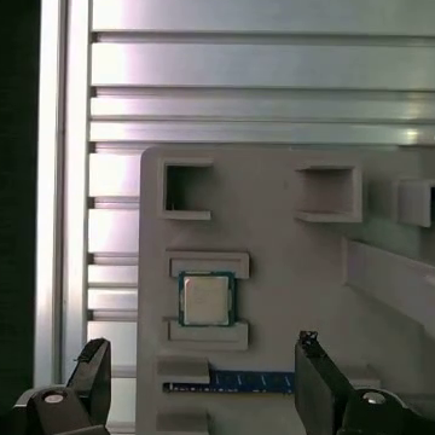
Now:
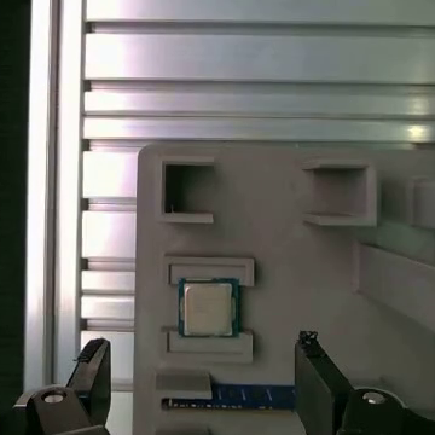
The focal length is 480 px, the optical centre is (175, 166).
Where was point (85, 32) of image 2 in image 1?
[91, 41]
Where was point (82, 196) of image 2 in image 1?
[88, 195]
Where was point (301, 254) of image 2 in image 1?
[293, 249]
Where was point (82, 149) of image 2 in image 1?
[89, 151]
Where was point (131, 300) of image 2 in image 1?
[134, 292]
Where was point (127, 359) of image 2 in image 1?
[131, 347]
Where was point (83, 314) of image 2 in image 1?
[90, 306]
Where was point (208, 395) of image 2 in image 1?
[206, 380]
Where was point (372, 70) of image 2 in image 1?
[360, 77]
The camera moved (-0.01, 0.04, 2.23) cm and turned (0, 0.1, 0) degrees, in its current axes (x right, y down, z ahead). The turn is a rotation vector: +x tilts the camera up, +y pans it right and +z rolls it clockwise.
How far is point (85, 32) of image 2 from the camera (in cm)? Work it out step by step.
In image 1: (91, 41)
Lens distortion: small
Without the rotation = (91, 41) rotated by (0, -0.1, 0) degrees = (90, 41)
Disparity in y = 41 - 32 = 9 px, too small to triangulate
Depth by eye ≈ 32.7 cm
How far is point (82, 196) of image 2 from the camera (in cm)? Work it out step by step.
In image 1: (88, 195)
Lens distortion: small
Without the rotation = (88, 195) rotated by (0, -0.1, 0) degrees = (87, 195)
Disparity in x = 87 - 82 = 5 px, too small to triangulate
Depth by eye ≈ 32.4 cm
